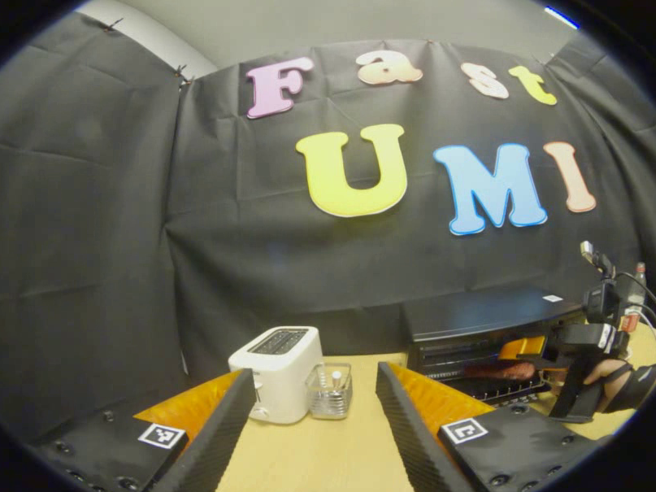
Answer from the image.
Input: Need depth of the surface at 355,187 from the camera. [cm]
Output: Around 77 cm.
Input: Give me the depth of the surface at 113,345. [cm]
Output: Around 47 cm.
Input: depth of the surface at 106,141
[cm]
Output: Around 55 cm.
